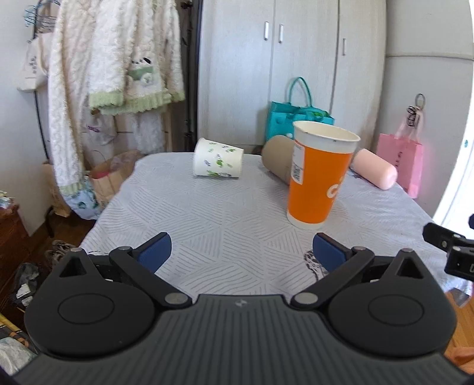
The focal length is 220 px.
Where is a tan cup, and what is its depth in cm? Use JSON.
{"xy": [277, 161], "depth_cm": 39.5}
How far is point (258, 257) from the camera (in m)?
0.25
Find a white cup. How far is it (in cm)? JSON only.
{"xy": [217, 162], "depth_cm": 37.8}
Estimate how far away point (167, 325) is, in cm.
4.6
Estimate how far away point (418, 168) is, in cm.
76.1
